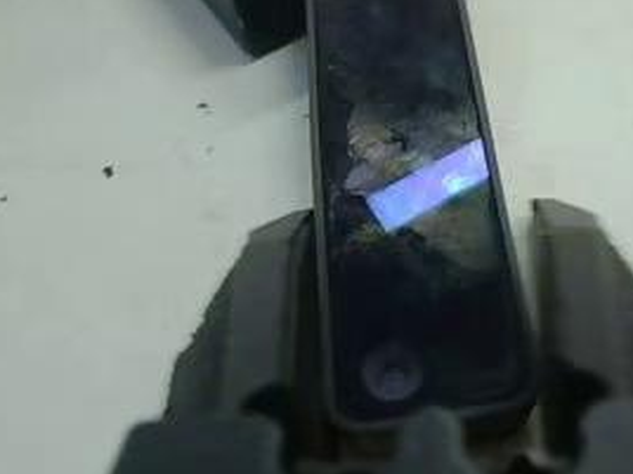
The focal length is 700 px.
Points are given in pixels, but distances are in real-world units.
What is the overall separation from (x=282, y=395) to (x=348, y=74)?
58 millimetres

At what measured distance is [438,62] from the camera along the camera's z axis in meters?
0.11

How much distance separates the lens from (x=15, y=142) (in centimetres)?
13.9

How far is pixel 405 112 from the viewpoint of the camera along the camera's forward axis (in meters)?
0.11

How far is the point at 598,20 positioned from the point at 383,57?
0.167 feet

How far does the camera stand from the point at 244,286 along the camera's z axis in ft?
0.31

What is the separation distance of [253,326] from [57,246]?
53 mm

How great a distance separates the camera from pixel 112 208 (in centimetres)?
12.8

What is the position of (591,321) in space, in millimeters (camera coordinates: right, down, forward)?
(32, 10, 78)

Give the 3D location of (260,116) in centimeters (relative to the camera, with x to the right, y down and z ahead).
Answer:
(-1.0, -2.2, 13.4)

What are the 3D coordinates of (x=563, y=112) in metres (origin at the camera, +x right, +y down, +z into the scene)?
(0.045, -0.023, 0.123)

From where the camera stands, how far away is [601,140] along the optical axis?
0.389ft

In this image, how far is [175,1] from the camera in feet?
0.51

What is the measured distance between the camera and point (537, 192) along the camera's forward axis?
0.12 metres

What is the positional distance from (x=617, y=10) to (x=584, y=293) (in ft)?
0.26

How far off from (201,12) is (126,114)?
29 mm

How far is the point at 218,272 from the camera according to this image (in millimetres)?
117
